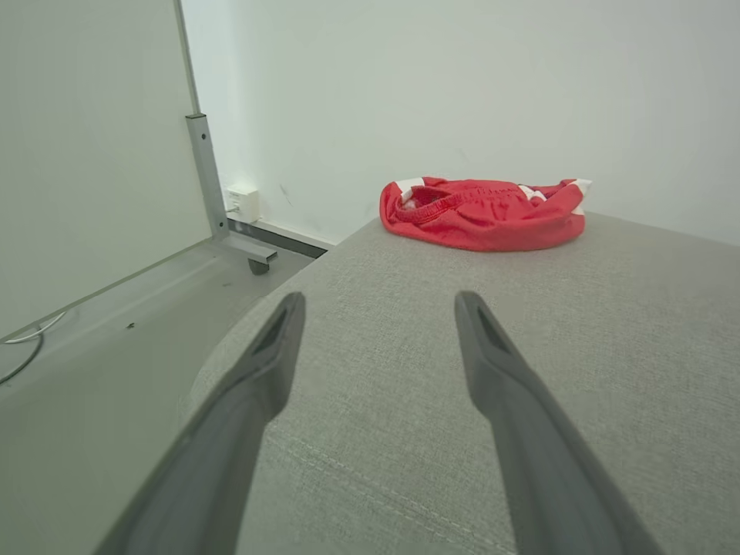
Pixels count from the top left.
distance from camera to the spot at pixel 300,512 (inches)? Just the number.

8.1

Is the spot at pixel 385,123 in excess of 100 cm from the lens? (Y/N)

N

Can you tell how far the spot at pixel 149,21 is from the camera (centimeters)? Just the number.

70.9

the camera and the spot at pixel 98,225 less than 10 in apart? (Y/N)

N

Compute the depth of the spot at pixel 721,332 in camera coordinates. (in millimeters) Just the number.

279

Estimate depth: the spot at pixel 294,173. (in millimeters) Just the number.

969

